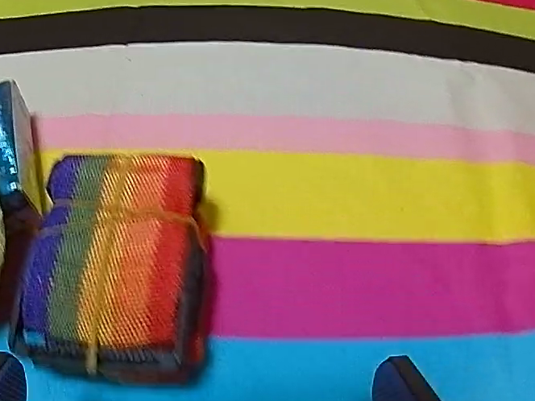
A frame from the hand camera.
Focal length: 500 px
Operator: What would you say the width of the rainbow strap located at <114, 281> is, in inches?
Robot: Approximately 2.3 in.
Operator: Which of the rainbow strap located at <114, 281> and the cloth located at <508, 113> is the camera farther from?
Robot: The cloth, it's more distant.
